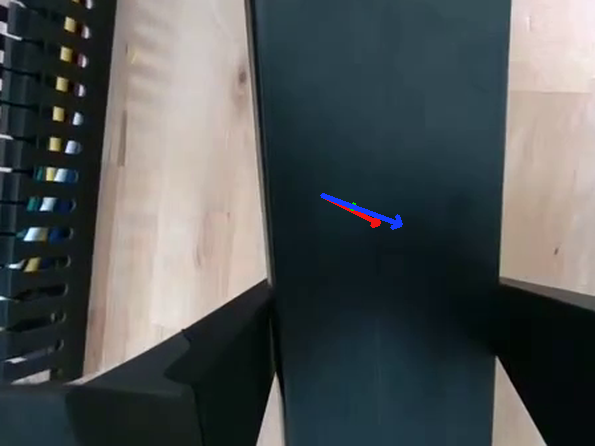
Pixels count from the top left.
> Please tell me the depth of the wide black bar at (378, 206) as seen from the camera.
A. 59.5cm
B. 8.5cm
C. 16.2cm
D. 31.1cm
B
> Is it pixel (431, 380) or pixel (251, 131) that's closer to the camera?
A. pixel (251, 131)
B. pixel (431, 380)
B
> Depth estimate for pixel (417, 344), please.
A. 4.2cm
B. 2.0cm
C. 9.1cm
C
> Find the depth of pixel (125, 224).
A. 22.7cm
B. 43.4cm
A
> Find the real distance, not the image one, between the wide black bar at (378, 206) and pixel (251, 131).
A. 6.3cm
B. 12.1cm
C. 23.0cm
B
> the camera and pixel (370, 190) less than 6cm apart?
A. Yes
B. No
B
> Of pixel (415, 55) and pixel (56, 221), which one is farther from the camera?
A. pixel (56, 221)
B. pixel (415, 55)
A
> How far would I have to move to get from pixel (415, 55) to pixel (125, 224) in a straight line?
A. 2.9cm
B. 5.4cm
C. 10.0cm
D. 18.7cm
D
